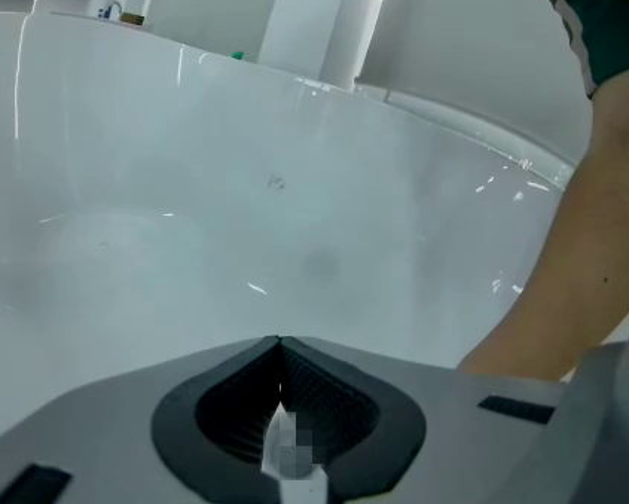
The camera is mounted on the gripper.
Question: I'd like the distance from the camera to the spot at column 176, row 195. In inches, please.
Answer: 19.9 inches.

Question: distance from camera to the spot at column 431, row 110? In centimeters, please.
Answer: 48.8 centimeters.

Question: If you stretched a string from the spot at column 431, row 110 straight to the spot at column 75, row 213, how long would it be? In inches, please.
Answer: 37.4 inches.

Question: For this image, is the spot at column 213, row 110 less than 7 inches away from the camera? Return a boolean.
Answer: False

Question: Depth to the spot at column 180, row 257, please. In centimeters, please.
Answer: 44.5 centimeters.

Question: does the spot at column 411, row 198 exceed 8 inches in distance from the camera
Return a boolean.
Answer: True

